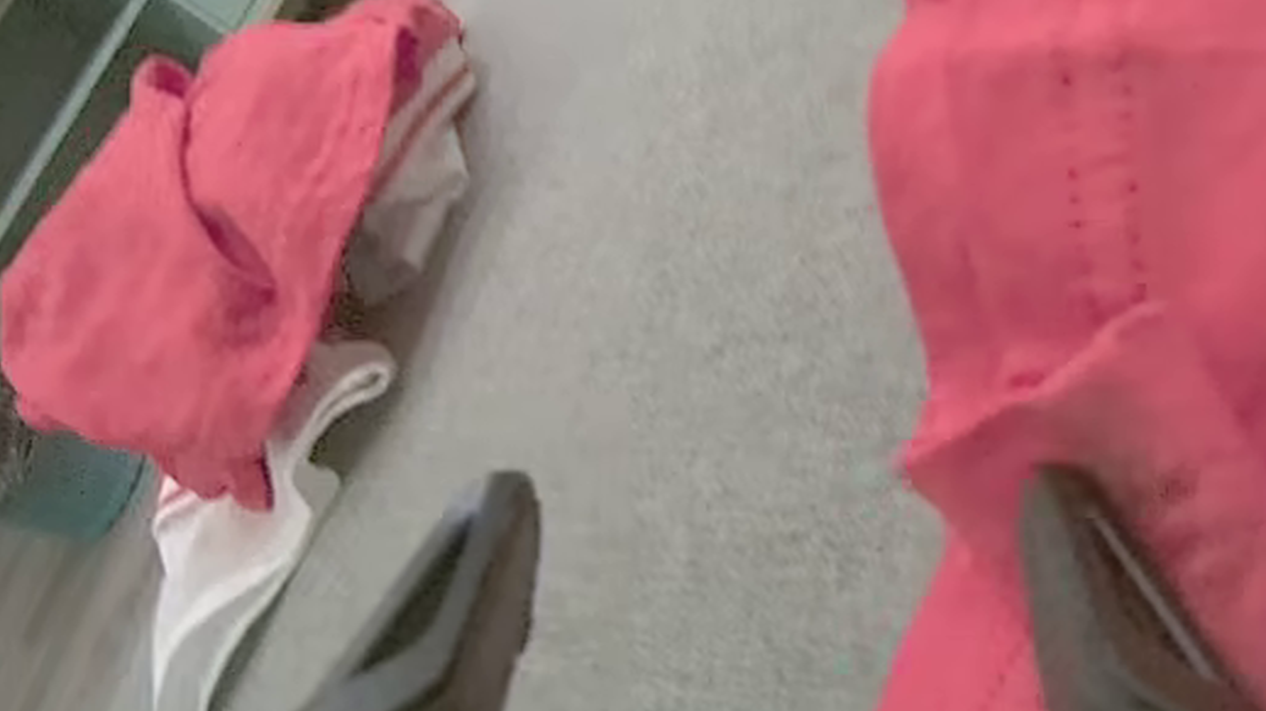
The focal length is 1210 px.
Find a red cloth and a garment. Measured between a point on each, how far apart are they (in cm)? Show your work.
Red cloth: at (162, 294), depth ~ 30.9 cm
Garment: at (206, 629), depth ~ 31.0 cm
Gap in the image plane ~ 8.7 cm
Depth gap = 31.0 - 30.9 = 0.1 cm
Straight-line distance = sqrt(gap in the image plane**2 + depth gap**2) = sqrt(8.7**2 + 0.1**2) = 8.7 cm
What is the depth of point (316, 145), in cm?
31.4
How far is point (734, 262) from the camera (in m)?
0.22
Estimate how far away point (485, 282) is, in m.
0.30
